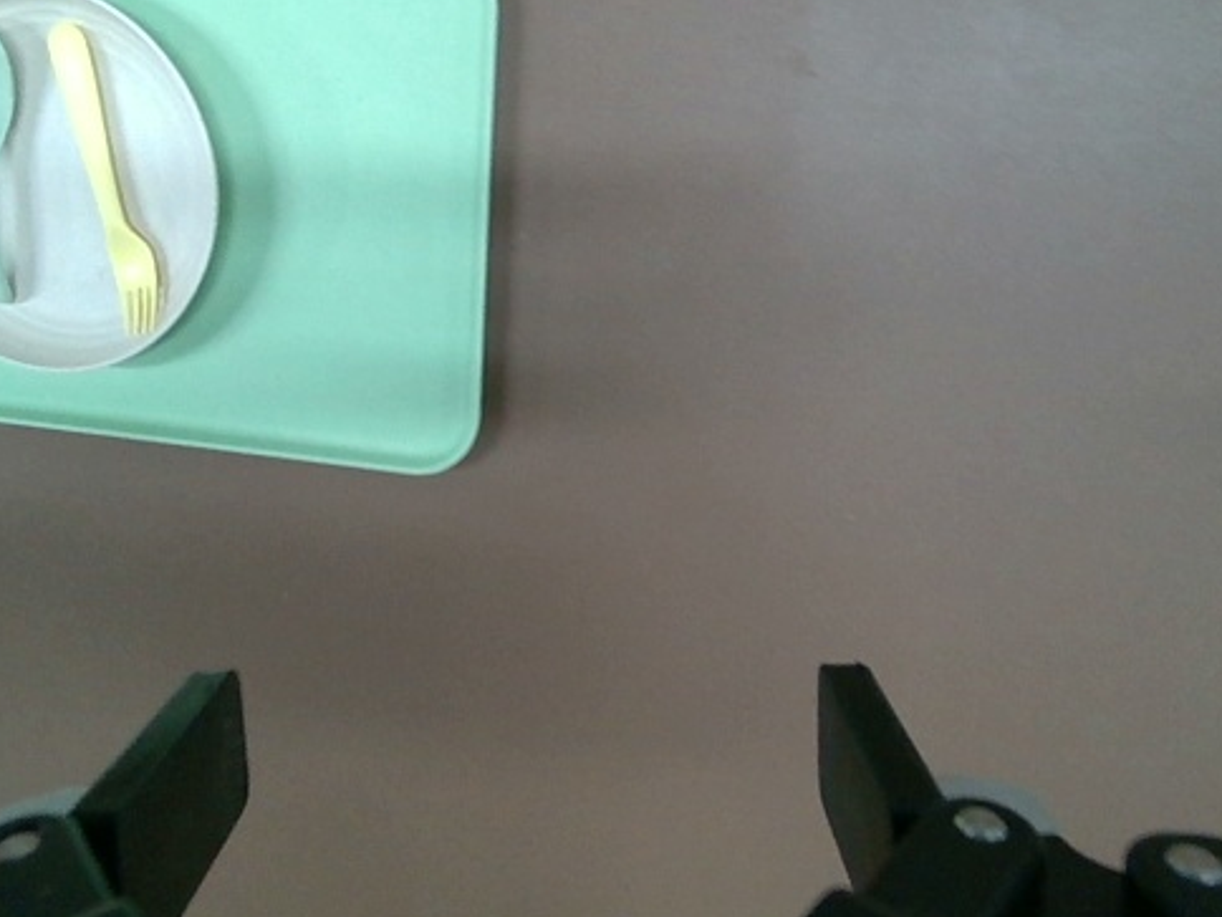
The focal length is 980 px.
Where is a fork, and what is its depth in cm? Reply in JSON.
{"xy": [132, 258], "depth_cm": 50.7}
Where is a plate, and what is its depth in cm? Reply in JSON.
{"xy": [61, 322], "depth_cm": 52.7}
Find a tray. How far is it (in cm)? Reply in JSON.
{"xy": [329, 46], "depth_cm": 47.7}
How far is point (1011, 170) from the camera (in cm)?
44.2
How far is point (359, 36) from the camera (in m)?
0.474
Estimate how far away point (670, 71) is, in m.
0.457
